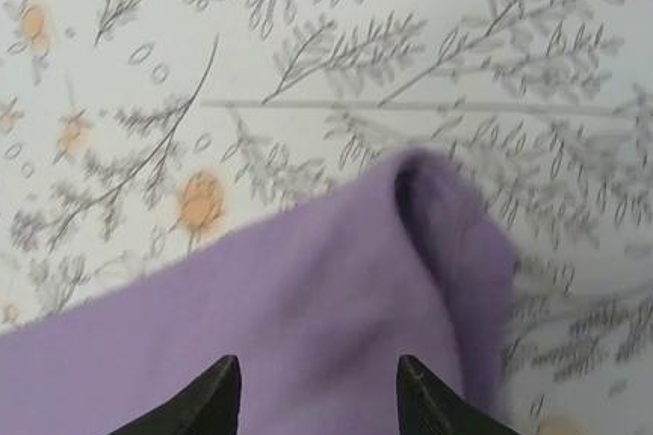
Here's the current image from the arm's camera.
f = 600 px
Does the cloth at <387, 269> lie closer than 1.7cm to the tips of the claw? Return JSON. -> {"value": false}
